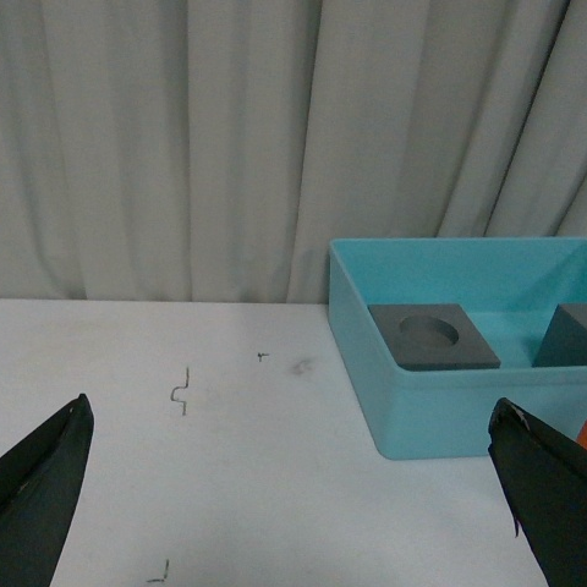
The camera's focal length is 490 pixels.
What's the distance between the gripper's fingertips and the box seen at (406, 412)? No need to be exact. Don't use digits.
Three hundred seven millimetres.
